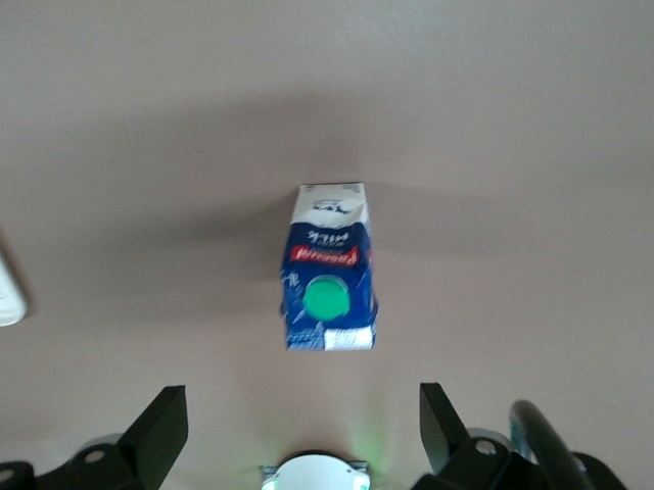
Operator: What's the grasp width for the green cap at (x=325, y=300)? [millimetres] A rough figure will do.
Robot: 35 mm.
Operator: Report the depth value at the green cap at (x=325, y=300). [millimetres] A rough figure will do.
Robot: 300 mm.
